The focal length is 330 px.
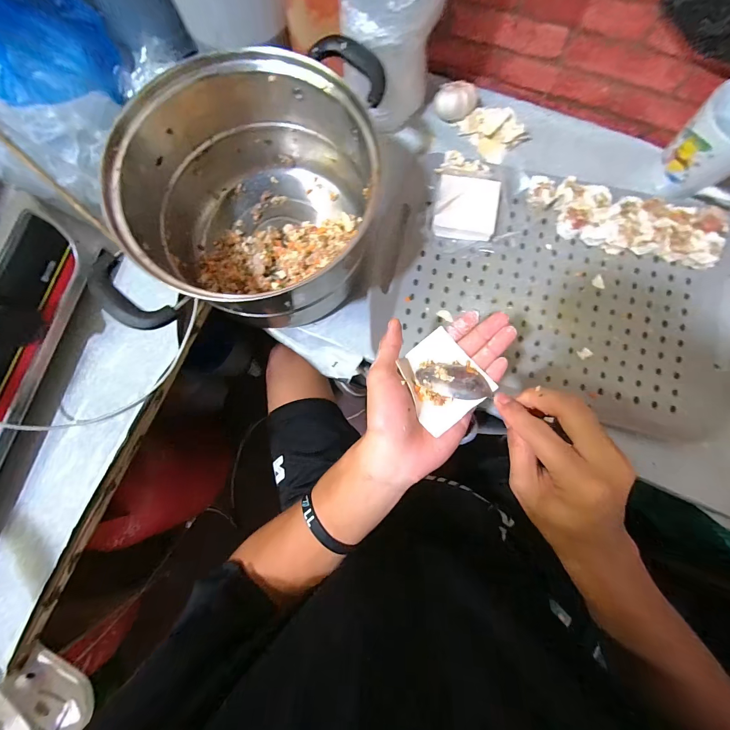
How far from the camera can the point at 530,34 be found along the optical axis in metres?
0.404

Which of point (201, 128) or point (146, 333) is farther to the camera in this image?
point (146, 333)

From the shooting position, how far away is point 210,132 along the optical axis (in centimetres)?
37.8

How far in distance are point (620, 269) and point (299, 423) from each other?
1.641ft

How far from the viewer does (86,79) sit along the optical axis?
0.446 meters

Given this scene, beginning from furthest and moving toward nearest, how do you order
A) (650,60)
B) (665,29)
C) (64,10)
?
1. (64,10)
2. (650,60)
3. (665,29)

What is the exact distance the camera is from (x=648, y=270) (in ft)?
1.367

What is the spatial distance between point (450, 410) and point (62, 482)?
471 mm

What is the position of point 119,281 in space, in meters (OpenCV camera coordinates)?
(-0.219, -0.075, 0.293)

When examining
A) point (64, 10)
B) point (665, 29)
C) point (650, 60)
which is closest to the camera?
point (665, 29)

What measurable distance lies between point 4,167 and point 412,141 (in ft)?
1.604

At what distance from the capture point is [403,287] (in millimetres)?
429

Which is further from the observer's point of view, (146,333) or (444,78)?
(444,78)

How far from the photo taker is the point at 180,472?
2.504 ft

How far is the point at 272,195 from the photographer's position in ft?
1.469

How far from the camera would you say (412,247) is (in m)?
0.434

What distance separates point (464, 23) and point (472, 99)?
0.088m

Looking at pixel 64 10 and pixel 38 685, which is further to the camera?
pixel 64 10

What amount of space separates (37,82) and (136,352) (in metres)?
0.343

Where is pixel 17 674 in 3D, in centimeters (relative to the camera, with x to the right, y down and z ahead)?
(-38.3, 34.1, 36.1)

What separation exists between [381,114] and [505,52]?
0.180 meters

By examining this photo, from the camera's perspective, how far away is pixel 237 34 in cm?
42.7

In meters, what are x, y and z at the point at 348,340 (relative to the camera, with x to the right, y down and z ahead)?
(-0.021, -0.032, 0.427)
